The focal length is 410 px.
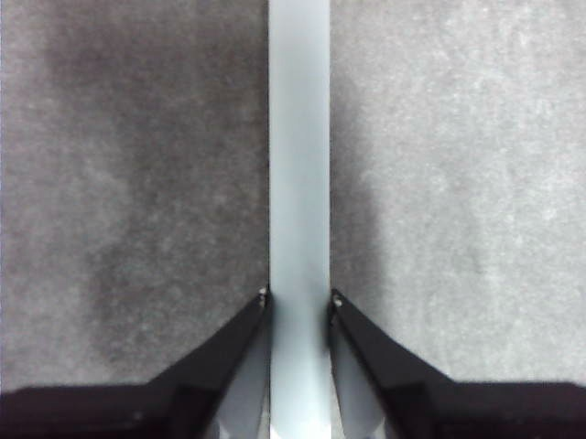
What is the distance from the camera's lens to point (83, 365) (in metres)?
0.12

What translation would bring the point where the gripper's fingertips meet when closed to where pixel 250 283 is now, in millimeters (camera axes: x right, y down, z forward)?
(-16, -6, 7)

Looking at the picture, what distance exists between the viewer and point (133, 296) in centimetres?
13.0

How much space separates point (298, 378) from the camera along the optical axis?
122mm

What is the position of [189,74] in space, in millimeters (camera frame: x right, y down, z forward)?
(-37, -49, 141)

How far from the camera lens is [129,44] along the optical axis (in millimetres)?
137

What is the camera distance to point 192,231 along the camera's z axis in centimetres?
13.6

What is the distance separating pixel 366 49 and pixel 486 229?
8.4 cm

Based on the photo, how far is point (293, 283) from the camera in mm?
123

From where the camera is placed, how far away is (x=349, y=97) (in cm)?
15.5

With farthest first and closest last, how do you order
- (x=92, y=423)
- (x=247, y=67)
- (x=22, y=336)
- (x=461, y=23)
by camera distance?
(x=461, y=23) > (x=247, y=67) > (x=22, y=336) > (x=92, y=423)

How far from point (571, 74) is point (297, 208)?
0.487 ft

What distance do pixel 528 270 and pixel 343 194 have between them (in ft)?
0.28

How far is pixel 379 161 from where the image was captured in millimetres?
156

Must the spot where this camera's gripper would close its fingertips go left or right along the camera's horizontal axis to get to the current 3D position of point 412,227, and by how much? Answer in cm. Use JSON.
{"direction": "right", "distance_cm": 4.2}

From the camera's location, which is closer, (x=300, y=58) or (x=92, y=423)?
(x=92, y=423)

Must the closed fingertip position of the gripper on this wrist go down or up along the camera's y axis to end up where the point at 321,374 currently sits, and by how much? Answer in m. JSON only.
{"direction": "down", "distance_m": 0.019}

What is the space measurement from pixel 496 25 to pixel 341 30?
71mm

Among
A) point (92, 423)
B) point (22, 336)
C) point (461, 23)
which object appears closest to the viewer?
point (92, 423)

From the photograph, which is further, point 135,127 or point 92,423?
point 135,127

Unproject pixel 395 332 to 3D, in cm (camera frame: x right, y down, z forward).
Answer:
(3.4, 4.1, 15.1)

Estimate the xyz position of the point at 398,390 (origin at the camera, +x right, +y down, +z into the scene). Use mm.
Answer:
(17, 29, 70)

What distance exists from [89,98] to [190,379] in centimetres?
9.7

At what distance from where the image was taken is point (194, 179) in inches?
5.42

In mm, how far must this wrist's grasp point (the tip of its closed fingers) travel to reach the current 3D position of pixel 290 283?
13

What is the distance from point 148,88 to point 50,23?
0.04 metres

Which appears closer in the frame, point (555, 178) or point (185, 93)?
point (185, 93)
